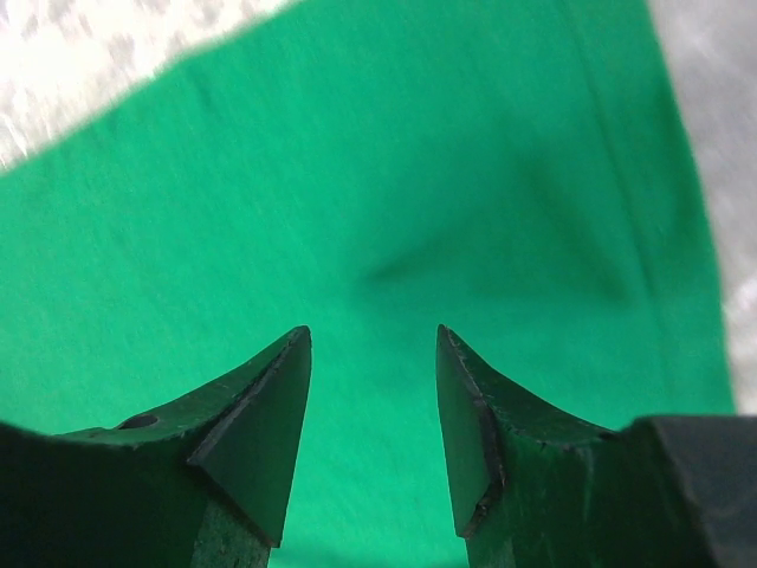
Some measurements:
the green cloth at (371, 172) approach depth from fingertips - 1.9 inches
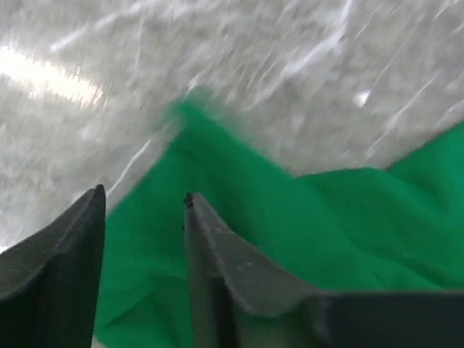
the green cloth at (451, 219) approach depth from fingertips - 2.8 inches
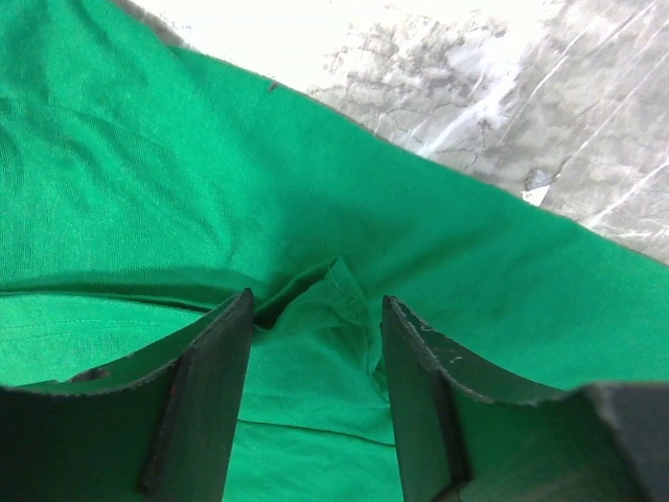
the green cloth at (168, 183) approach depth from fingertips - 1.7 inches
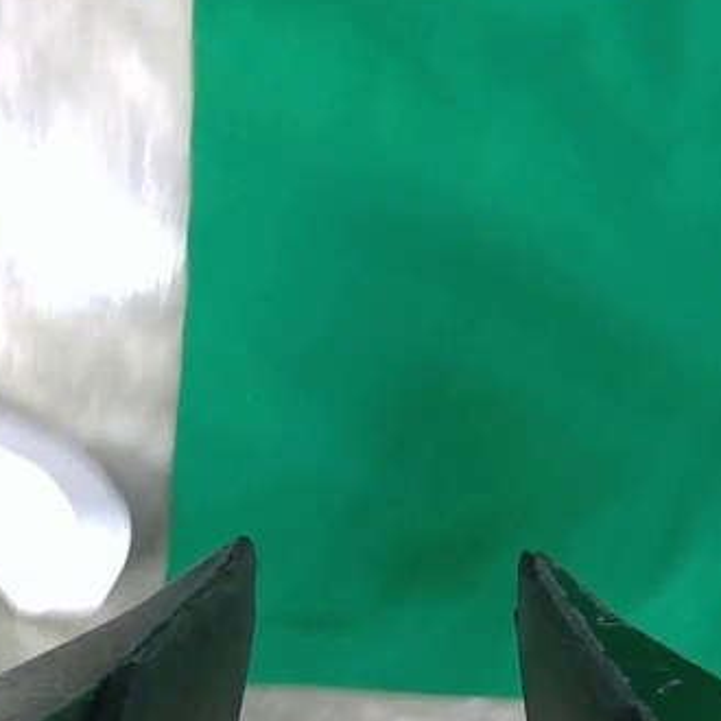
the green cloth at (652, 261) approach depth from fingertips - 3.3 inches
